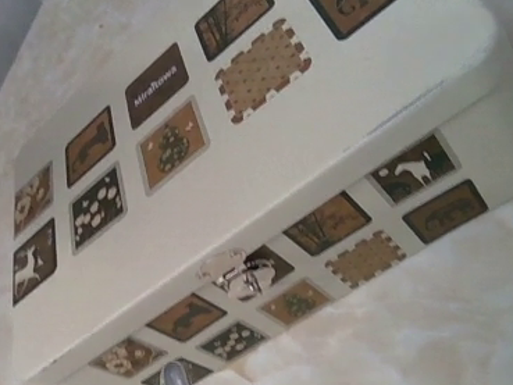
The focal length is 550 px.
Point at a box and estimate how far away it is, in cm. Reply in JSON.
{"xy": [312, 117], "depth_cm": 19.8}
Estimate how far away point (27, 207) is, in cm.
32.5
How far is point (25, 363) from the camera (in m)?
0.26
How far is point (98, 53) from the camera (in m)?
0.56
